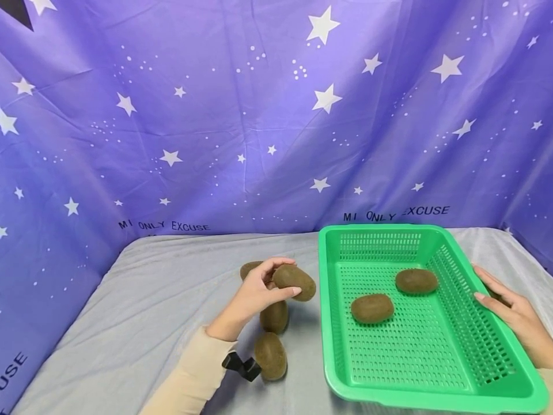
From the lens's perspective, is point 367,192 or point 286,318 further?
point 367,192

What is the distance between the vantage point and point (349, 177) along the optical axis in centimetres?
61.7

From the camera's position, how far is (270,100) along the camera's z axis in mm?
499

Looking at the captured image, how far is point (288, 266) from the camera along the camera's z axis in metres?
0.44

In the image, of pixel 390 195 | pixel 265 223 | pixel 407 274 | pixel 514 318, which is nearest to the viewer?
pixel 514 318

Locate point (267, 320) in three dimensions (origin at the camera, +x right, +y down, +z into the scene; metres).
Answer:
(-0.016, 0.234, 0.501)

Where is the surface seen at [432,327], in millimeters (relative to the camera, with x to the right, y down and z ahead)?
(286, 243, 489)

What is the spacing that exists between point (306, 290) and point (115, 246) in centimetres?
59.9

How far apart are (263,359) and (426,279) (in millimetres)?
349

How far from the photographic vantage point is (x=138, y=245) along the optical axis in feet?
2.47

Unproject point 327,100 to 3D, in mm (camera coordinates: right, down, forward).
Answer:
(87, -201, 454)

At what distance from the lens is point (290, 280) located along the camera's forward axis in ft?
1.41

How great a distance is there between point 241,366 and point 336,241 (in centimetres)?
33.0

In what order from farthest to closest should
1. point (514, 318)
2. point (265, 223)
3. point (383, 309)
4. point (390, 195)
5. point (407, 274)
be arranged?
point (265, 223), point (390, 195), point (407, 274), point (383, 309), point (514, 318)

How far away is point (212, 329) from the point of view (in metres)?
0.40

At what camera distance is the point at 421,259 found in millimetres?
590

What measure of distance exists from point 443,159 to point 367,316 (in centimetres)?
37.7

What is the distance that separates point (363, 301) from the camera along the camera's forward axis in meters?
0.50

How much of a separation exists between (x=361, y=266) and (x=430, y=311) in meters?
0.16

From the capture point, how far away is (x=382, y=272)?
0.60 meters

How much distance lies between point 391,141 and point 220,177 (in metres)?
0.39

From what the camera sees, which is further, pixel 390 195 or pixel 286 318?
pixel 390 195

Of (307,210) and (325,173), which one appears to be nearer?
(325,173)
